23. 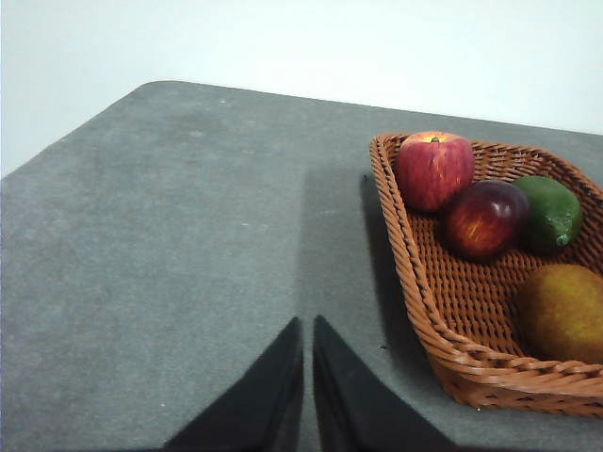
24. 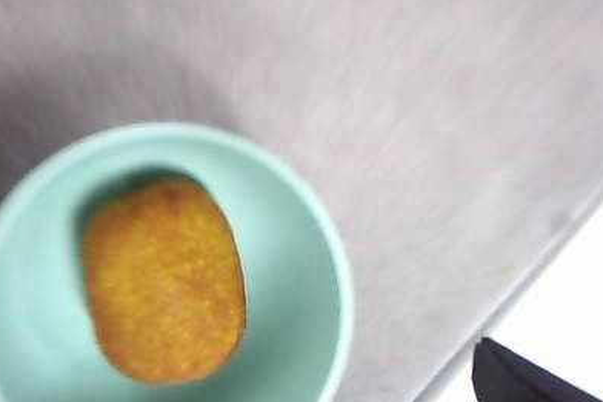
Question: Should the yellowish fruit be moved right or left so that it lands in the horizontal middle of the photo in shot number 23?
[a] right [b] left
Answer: b

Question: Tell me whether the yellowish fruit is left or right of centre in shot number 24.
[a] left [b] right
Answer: a

